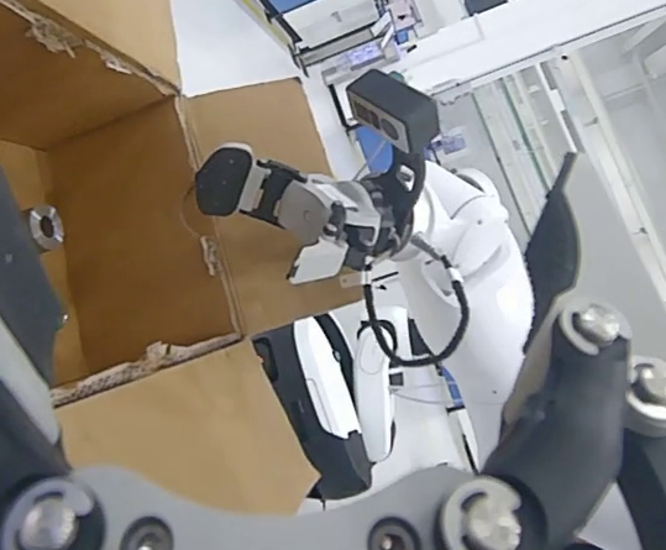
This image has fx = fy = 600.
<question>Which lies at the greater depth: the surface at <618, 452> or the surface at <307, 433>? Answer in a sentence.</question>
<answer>The surface at <307, 433> sits farther back.</answer>
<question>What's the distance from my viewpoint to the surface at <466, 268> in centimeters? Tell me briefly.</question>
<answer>Approximately 55.4 cm.</answer>
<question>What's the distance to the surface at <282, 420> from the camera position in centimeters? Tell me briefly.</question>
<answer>50.5 cm or so.</answer>
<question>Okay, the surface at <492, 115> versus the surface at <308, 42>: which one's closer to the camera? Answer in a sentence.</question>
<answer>I'd say the surface at <308, 42>.</answer>
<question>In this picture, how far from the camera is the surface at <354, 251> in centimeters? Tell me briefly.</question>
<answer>Looks like 44.8 cm.</answer>
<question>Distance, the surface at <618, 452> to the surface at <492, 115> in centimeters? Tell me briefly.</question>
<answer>Estimated: 712.2 cm.</answer>
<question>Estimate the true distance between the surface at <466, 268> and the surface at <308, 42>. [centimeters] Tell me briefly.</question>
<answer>Close to 568.2 cm.</answer>
